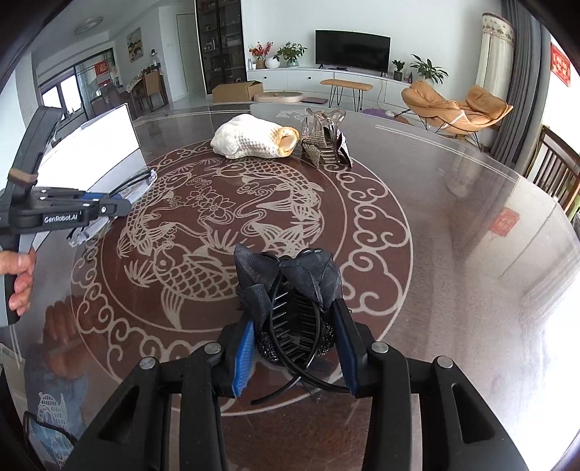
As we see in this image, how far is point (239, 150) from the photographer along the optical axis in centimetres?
23.7

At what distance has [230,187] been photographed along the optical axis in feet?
0.700

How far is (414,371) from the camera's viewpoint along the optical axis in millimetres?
65

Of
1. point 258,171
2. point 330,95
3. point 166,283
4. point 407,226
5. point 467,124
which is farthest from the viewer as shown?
point 330,95

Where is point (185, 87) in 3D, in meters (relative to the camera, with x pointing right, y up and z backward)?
(-2.230, 3.315, -3.293)

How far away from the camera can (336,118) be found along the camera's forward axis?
0.708 ft

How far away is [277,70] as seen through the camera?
216.2 centimetres

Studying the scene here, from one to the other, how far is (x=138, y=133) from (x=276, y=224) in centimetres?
54.0

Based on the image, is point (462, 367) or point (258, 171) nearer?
point (462, 367)

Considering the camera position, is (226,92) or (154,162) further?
(226,92)

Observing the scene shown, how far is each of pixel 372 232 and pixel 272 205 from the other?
0.088 metres

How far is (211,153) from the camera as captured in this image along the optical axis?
27.0 cm

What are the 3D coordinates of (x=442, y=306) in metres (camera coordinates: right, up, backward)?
(0.102, -0.040, -0.126)

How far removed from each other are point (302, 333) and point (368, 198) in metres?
0.145

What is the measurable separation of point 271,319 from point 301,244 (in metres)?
0.075

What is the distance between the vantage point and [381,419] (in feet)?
0.142

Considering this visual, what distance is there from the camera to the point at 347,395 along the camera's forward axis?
97mm

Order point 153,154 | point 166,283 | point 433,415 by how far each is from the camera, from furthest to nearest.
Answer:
point 153,154, point 166,283, point 433,415

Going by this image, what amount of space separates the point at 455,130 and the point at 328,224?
175.2 cm

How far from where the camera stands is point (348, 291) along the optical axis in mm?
138

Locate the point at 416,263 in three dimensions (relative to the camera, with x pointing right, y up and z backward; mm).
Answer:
(92, -11, -150)

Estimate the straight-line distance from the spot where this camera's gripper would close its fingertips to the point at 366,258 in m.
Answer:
0.064

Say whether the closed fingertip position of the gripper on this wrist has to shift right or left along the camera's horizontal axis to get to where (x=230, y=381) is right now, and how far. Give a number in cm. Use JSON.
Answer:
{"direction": "left", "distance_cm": 2.2}

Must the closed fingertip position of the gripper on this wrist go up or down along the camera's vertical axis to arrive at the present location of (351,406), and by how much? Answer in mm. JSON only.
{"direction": "down", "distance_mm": 46}

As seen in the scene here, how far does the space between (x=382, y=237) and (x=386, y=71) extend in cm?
281.6

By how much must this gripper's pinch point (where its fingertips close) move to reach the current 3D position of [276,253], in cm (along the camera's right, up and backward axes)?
(-1.4, 3.3, -2.9)

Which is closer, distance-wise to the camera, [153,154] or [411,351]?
[411,351]
